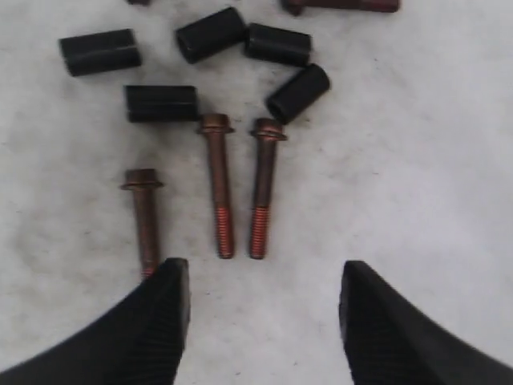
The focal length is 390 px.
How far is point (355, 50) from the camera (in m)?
0.24
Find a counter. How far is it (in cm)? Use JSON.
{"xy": [417, 201], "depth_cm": 24.1}
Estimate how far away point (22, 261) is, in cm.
18.6
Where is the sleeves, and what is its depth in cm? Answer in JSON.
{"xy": [161, 103], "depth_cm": 19.0}
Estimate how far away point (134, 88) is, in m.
0.19
